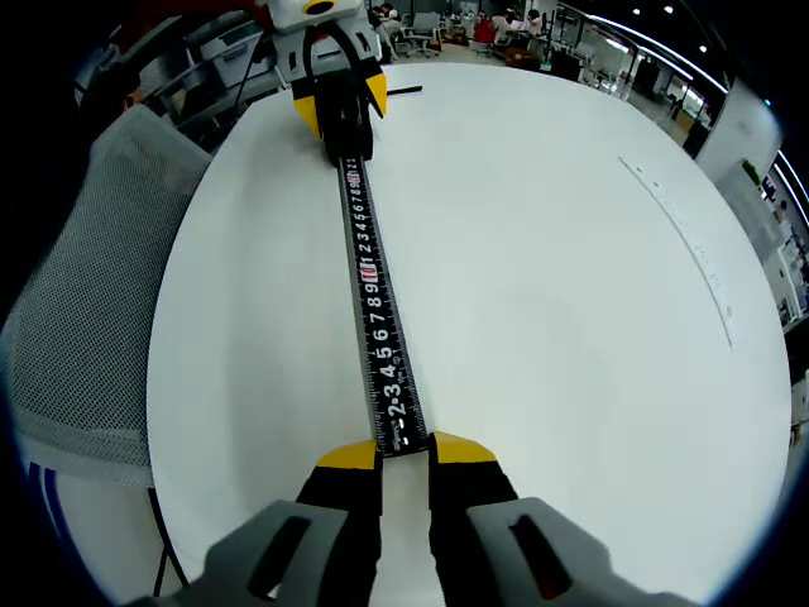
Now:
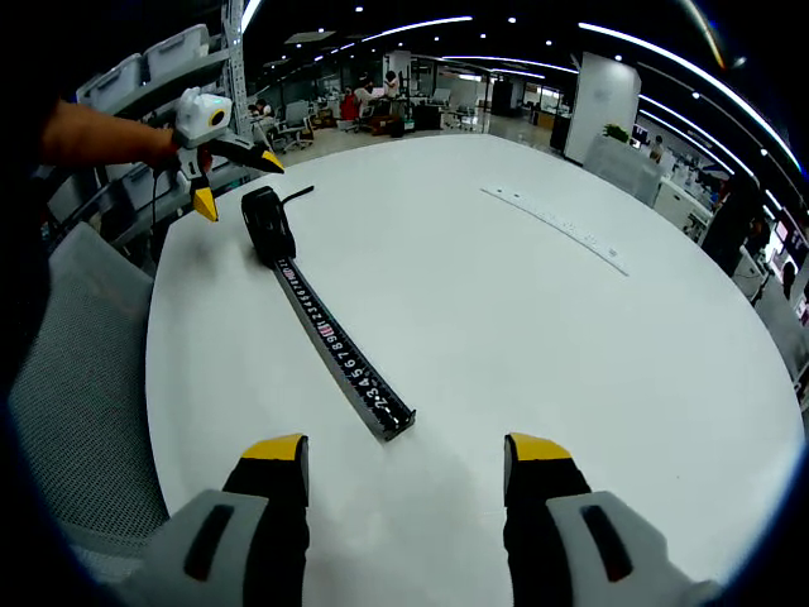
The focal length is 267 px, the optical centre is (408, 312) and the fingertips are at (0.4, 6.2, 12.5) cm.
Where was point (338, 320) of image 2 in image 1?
[388, 262]
